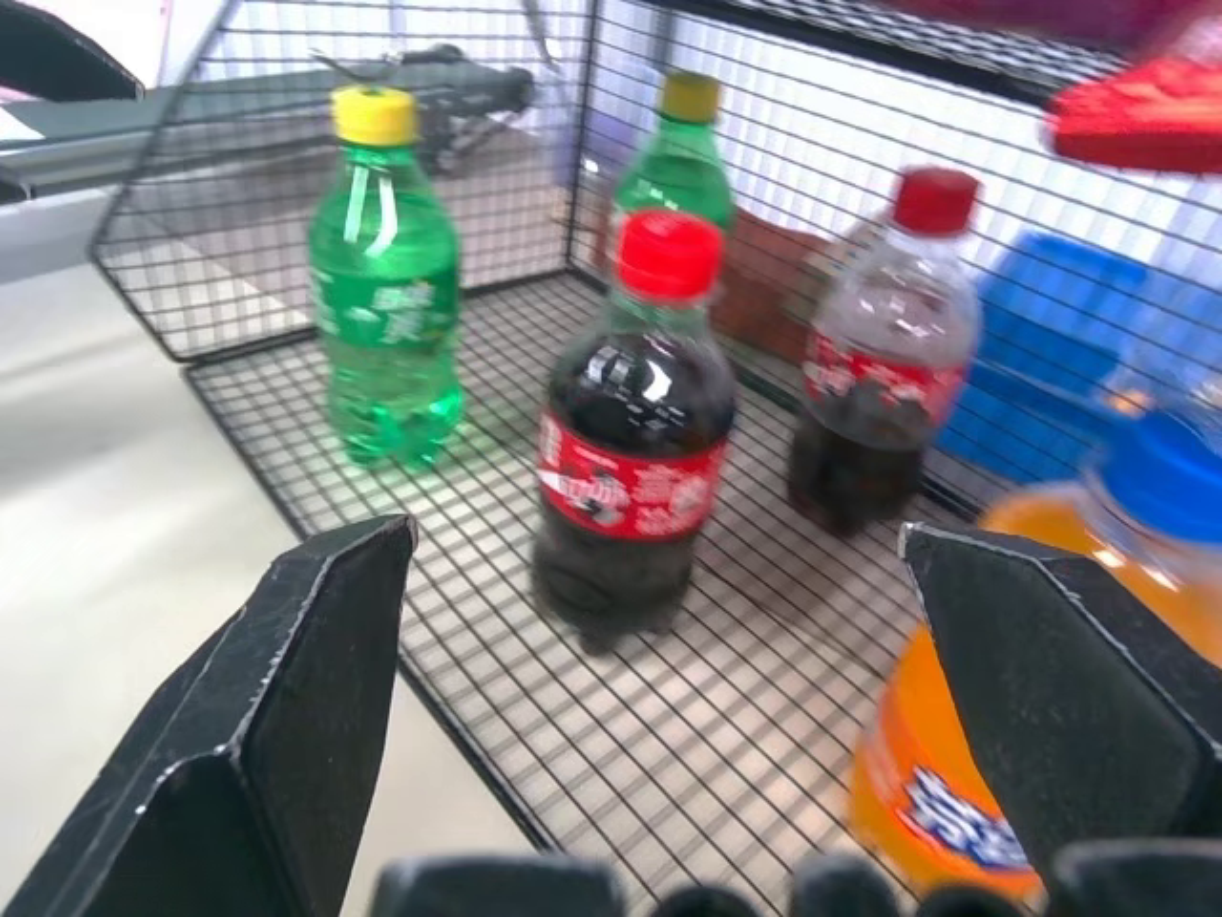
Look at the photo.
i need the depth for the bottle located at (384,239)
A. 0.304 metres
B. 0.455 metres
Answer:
A
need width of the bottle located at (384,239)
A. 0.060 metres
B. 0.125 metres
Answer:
A
